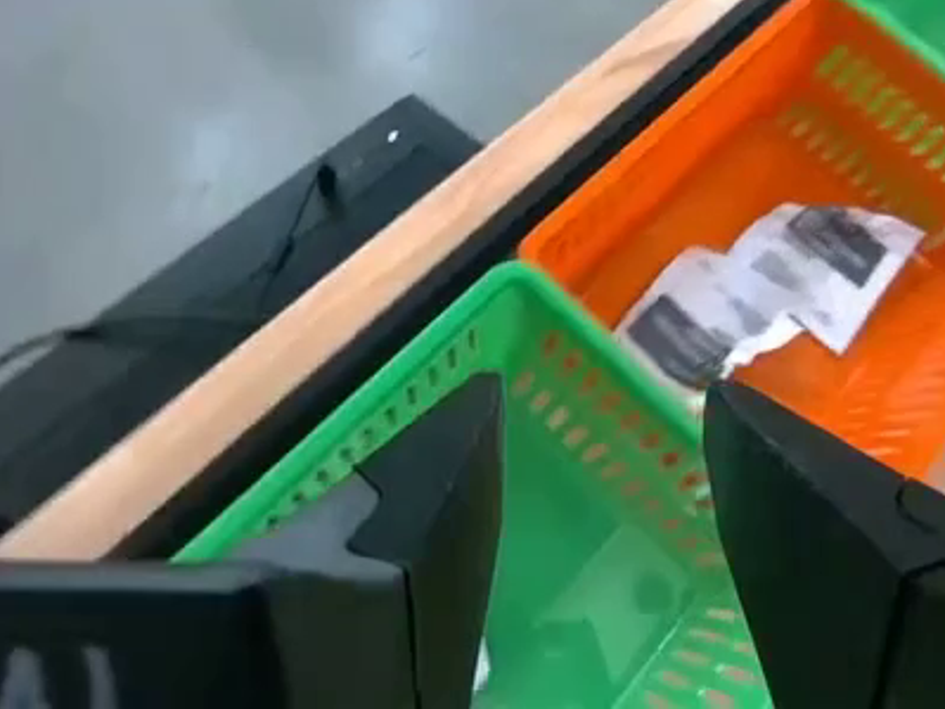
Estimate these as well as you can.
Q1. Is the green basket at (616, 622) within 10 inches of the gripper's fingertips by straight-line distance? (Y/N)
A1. Y

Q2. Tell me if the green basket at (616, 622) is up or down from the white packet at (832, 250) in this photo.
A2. down

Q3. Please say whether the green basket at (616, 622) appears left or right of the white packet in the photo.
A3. left

